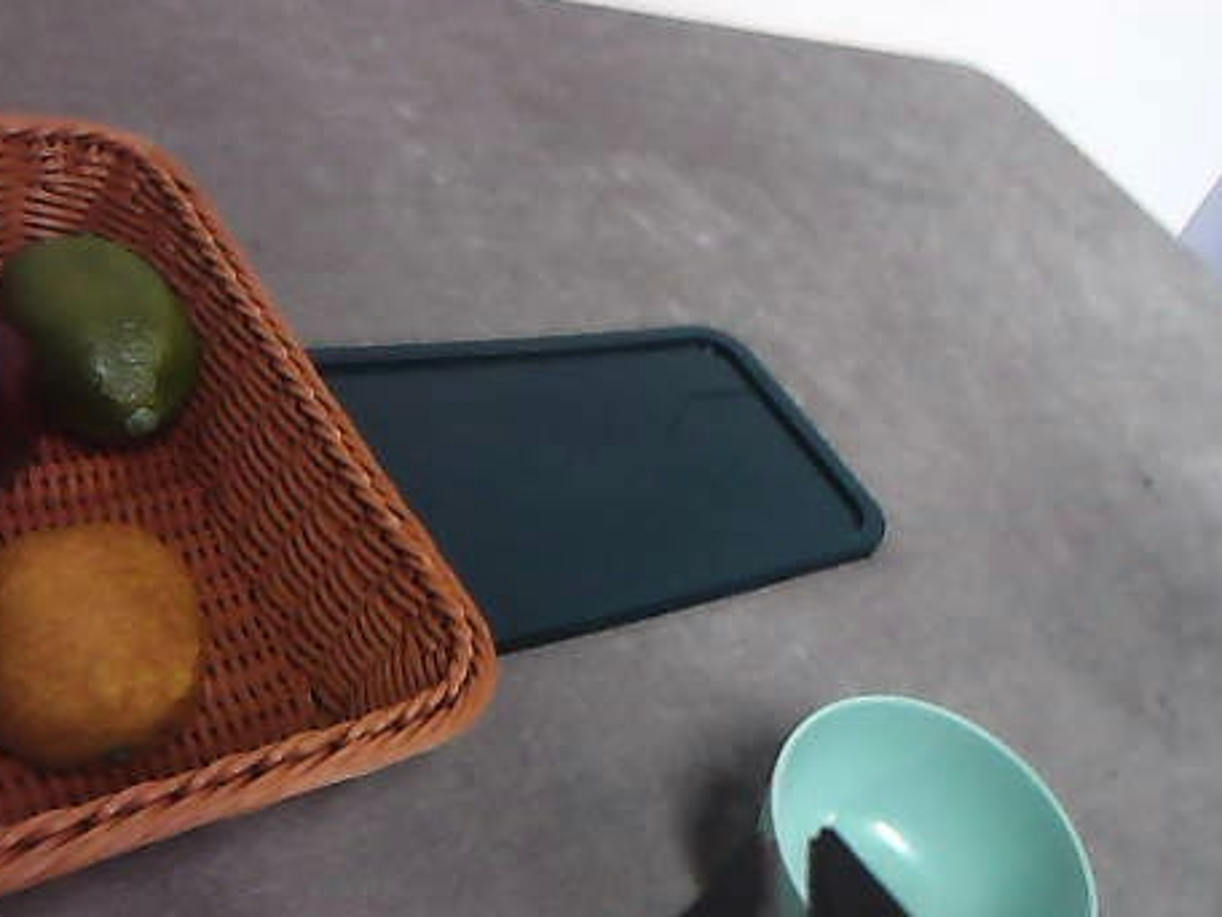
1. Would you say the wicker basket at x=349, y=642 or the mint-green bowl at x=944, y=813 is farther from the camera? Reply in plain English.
Of the wicker basket at x=349, y=642 and the mint-green bowl at x=944, y=813, the one with the larger depth is the mint-green bowl.
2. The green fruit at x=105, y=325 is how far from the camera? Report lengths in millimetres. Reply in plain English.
Measured from the camera, the green fruit at x=105, y=325 is 393 mm away.
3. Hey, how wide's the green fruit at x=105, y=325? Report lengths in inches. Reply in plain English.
The breadth of the green fruit at x=105, y=325 is about 1.9 in.
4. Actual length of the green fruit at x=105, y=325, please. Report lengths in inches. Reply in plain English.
A ruler laid along the green fruit at x=105, y=325 would read about 2.9 in.
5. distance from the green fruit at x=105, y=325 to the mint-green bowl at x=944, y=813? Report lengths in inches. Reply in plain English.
Straight-line distance, the green fruit at x=105, y=325 to the mint-green bowl at x=944, y=813: 13.0 in.
